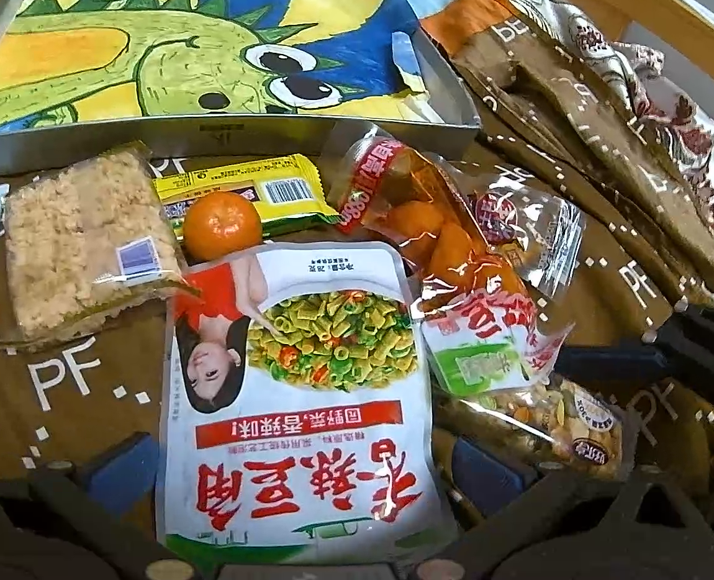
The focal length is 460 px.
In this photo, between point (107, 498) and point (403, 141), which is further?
point (403, 141)

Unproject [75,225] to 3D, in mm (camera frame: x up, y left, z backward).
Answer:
(30, 120, -170)

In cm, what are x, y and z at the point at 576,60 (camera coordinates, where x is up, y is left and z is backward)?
(20.5, -19.8, -33.9)

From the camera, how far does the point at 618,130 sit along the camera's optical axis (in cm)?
30.4

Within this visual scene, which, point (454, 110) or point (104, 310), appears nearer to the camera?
point (104, 310)

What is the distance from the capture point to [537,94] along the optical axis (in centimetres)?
31.9

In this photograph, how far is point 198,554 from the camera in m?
0.12

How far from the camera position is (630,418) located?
0.18 meters

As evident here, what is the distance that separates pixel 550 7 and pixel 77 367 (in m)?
0.52

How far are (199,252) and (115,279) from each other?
1.45 inches

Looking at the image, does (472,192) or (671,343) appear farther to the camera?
(472,192)

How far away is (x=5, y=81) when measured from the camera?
0.759ft

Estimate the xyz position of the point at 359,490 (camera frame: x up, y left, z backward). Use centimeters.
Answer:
(-5.8, -0.2, -12.6)

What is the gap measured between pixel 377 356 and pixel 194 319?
0.227 feet

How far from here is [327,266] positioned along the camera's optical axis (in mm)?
175

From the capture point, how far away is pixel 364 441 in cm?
13.4

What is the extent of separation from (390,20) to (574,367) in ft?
1.09

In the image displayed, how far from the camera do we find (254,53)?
31.4 cm

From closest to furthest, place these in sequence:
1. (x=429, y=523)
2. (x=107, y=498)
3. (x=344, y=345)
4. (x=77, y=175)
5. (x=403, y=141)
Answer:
(x=107, y=498) < (x=429, y=523) < (x=344, y=345) < (x=77, y=175) < (x=403, y=141)

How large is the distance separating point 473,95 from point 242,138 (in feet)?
0.66

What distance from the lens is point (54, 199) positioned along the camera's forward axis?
0.18 m

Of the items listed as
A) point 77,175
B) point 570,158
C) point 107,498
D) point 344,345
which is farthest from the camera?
point 570,158

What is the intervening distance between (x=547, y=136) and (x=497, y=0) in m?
0.19
